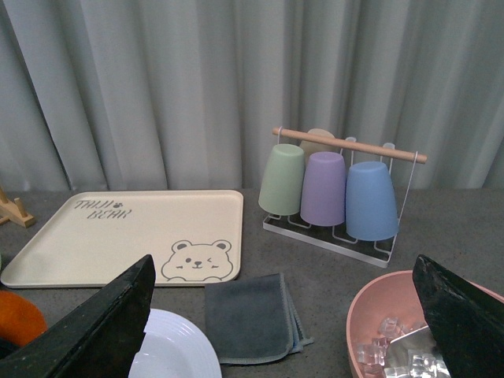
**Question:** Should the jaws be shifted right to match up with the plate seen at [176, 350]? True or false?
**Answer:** False.

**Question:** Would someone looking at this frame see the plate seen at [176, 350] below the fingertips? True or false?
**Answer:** True.

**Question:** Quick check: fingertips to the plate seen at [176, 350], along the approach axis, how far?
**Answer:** About 15.0cm.

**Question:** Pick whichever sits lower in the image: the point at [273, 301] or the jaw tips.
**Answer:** The point at [273, 301].

